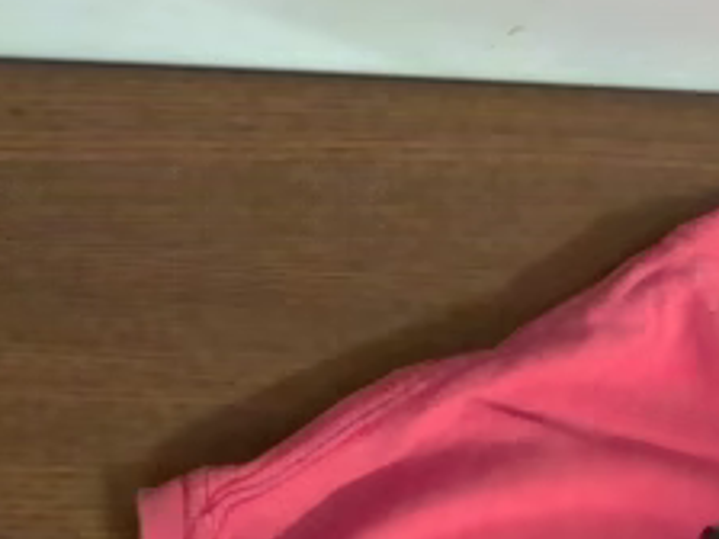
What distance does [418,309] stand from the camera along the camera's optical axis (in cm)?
30.9

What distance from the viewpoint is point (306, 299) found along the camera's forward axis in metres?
0.299

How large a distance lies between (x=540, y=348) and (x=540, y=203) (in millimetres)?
45

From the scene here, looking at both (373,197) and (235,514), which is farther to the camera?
(373,197)

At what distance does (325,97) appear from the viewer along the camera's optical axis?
1.031ft

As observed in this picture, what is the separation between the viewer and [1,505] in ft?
0.862

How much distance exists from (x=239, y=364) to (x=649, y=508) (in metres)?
0.123

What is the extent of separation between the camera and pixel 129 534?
0.271 metres

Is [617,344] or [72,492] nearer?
[72,492]

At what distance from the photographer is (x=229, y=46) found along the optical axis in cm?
29.4

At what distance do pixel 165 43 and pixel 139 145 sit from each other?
0.030 meters

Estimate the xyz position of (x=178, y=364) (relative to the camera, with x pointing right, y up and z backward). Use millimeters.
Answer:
(-50, -26, -284)

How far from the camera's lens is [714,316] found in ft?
1.095

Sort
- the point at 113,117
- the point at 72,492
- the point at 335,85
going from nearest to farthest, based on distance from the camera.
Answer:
the point at 72,492, the point at 113,117, the point at 335,85

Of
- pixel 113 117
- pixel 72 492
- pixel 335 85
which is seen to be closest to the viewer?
pixel 72 492

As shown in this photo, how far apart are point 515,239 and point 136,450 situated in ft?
0.422

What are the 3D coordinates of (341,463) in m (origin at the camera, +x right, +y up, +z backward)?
(-0.006, -0.053, -0.289)

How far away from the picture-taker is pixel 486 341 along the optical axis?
0.313 meters

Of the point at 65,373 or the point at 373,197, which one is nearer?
the point at 65,373

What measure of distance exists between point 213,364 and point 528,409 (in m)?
0.090

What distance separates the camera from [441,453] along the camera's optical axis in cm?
29.8

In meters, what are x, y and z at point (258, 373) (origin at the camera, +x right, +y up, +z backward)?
(-0.029, -0.029, -0.290)

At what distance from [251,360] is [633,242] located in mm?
125
